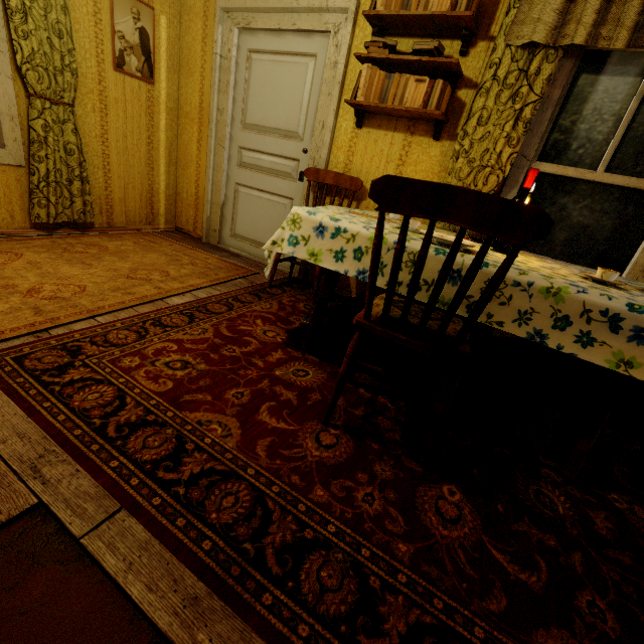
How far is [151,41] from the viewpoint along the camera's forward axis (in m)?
3.24

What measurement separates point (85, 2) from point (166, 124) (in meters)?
1.08

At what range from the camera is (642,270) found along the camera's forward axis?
2168mm

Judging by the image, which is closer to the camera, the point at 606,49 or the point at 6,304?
the point at 6,304

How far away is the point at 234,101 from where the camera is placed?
3404 millimetres

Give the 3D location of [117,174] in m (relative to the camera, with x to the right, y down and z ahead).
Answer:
(-2.18, -1.57, 3.44)

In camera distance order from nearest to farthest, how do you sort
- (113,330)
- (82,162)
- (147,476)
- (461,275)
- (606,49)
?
(147,476) → (461,275) → (113,330) → (606,49) → (82,162)

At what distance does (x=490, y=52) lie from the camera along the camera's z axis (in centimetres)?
226

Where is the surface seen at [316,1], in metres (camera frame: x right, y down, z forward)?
(-0.05, -2.66, 2.67)

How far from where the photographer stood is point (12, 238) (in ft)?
9.11

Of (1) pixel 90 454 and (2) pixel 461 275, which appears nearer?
(1) pixel 90 454

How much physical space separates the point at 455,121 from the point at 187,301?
96.7 inches

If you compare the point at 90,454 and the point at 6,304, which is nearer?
the point at 90,454

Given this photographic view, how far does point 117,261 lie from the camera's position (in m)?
2.82

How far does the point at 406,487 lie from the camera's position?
129 cm

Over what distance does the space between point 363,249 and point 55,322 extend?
5.73 ft

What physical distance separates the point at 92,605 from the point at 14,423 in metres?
0.76

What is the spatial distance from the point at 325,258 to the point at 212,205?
2.75 m

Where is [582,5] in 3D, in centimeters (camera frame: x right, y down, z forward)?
(149, -181, 184)

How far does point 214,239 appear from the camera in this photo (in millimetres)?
3996

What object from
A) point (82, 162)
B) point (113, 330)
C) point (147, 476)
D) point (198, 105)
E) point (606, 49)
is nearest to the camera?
point (147, 476)

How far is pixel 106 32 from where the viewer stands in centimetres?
292

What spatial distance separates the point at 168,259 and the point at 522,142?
10.2ft
